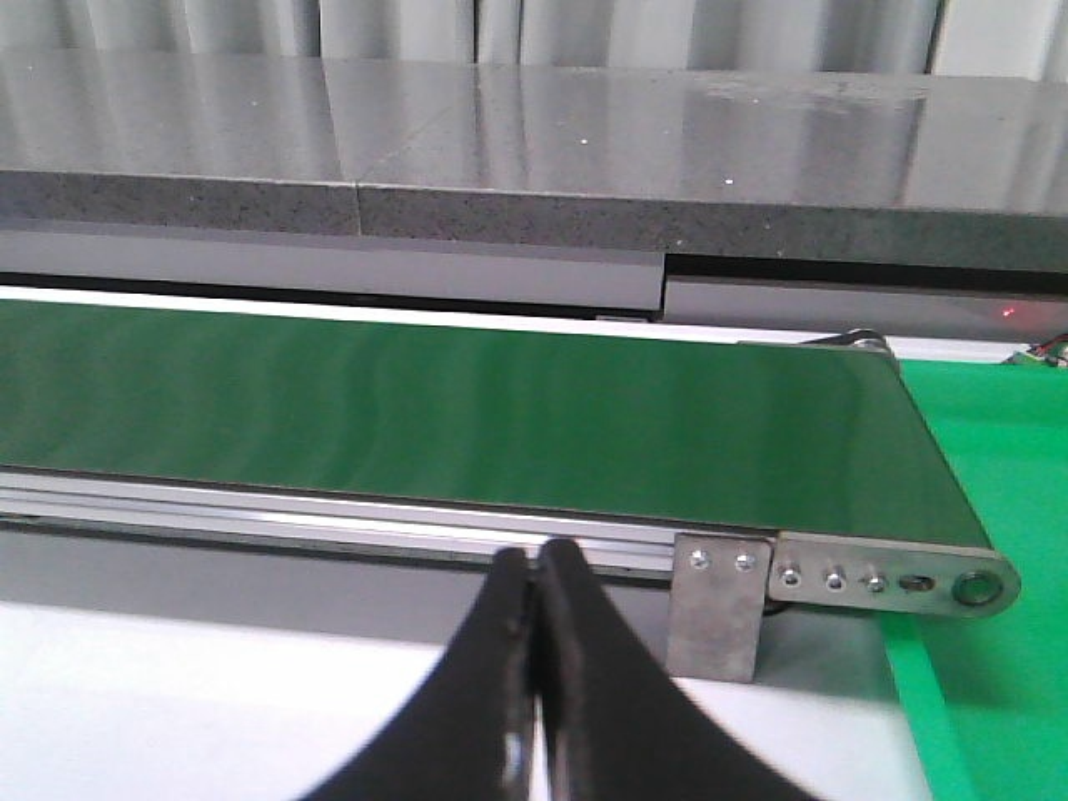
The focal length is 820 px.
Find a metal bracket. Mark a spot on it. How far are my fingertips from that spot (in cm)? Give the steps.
Where the fingertips would meet: at (549, 606), depth ≈ 11.7 cm
Metal bracket: at (721, 571), depth ≈ 29.9 cm
Ahead = object depth - fingertip depth = 29.9 - 11.7 = 18.2 cm
Right of the fingertips ≈ 6.7 cm
Down from the fingertips ≈ 3.7 cm
Straight-line distance = sqrt(ahead^2 + right^2 + down^2) = sqrt(18.2^2 + 6.7^2 + 3.7^2) = 19.7 cm
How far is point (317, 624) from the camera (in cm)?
35.0
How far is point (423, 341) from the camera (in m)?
0.424
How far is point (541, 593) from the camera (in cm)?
9.6
